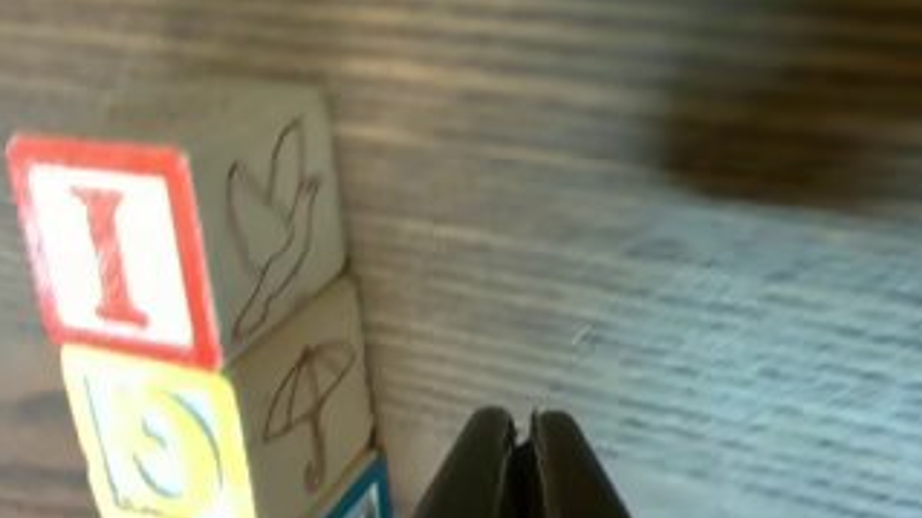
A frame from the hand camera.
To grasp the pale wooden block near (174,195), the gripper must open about 1.6 in.
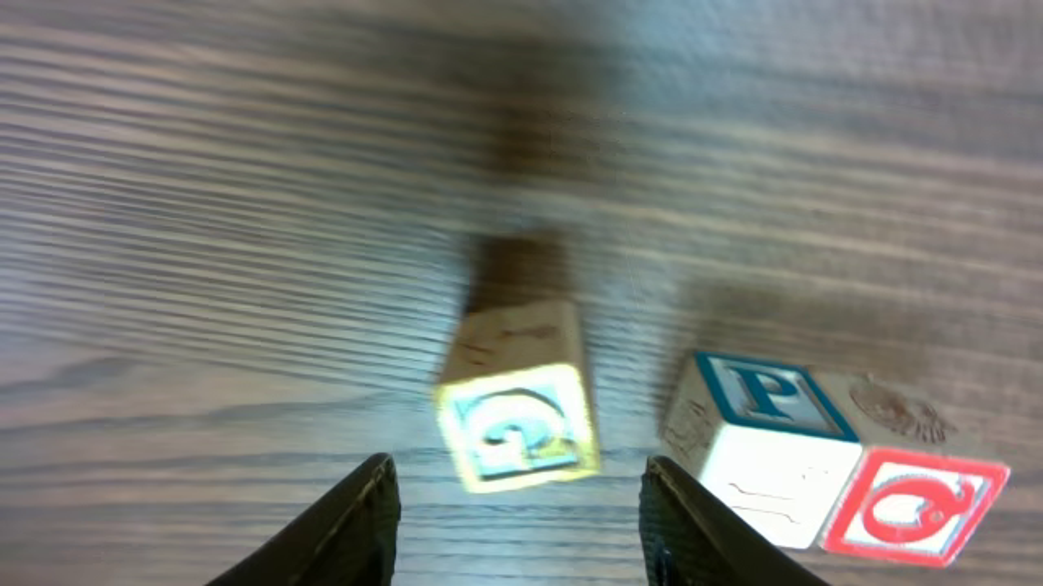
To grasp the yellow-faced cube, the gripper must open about 1.2 in.
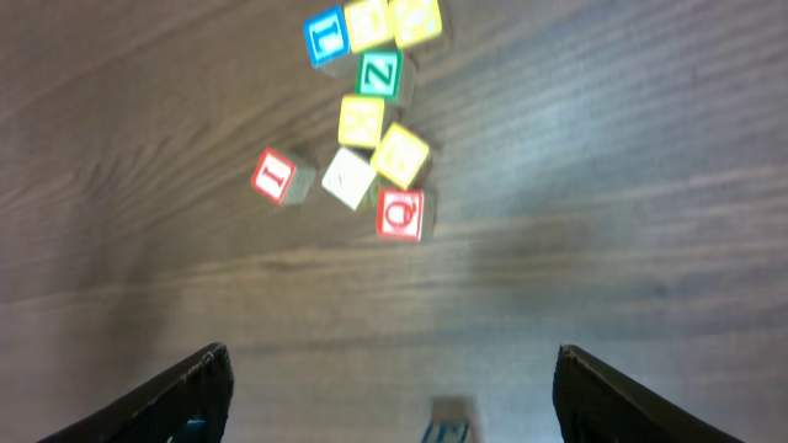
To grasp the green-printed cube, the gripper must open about 1.5 in.
